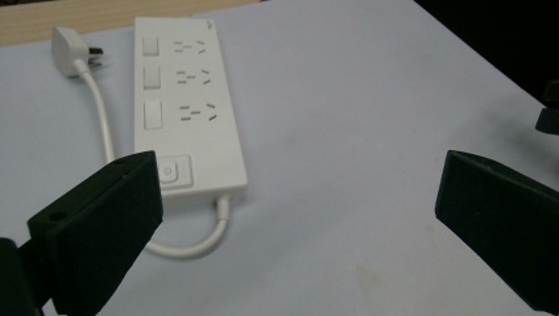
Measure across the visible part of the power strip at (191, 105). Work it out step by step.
True size ≈ 8.3 cm
Edge pixels: (135, 117), (229, 98)
Apparent size = √((229 − 135)² + (117 − 98)²) = 96 px
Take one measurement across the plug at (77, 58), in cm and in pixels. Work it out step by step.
True size ≈ 3.8 cm
Edge pixels: (77, 33), (77, 75)
Apparent size = 75 − 33 = 42 px
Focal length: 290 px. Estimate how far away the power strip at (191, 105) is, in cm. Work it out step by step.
Depth = focal length × true size ÷ apparent size = 290 × 8.3 ÷ 96 = 25.1 cm
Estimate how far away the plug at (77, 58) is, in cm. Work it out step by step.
Depth = focal length × true size ÷ apparent size = 290 × 3.8 ÷ 42 = 26.2 cm
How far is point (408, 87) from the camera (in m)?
0.36
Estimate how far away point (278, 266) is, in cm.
22.0
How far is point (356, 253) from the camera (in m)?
0.23
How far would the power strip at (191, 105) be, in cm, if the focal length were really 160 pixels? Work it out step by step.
Depth = focal length × true size ÷ apparent size = 160 × 8.3 ÷ 96 = 13.8 cm
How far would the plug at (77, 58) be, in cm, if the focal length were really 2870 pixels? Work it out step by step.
Depth = focal length × true size ÷ apparent size = 2870 × 3.8 ÷ 42 = 259.7 cm
